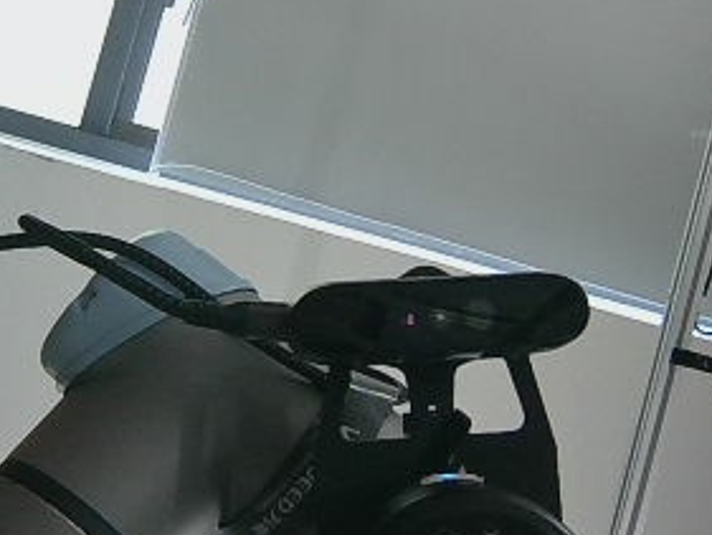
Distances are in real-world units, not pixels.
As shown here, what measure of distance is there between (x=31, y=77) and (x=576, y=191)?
1.238 m

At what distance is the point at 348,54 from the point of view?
2.511 metres

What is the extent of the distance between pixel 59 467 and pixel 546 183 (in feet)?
7.254

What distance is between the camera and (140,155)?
8.537ft

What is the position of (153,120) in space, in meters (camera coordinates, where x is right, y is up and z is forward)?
(-0.458, 0.332, 2.644)

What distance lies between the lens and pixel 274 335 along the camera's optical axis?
376 mm

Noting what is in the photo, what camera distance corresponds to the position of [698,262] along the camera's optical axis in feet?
4.436

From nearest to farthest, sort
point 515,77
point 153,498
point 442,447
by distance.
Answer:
point 442,447, point 153,498, point 515,77

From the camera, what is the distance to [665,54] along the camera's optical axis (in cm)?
258.0

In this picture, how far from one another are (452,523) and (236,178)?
2.212m

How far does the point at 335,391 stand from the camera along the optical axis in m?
0.383

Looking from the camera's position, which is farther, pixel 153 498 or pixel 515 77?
pixel 515 77

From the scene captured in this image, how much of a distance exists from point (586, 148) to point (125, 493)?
7.368 ft

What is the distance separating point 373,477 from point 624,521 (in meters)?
1.052

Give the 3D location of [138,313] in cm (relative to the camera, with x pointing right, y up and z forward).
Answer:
(-8.8, -1.8, 47.4)

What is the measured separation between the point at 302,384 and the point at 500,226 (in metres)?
2.140

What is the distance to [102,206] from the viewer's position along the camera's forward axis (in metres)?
2.350

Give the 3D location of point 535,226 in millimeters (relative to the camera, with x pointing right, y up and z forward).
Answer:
(392, 89, 2569)

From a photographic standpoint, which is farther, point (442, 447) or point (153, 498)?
point (153, 498)

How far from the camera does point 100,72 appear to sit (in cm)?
262.6

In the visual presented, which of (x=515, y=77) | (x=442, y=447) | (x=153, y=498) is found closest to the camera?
(x=442, y=447)

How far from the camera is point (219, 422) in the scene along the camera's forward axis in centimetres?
44.8
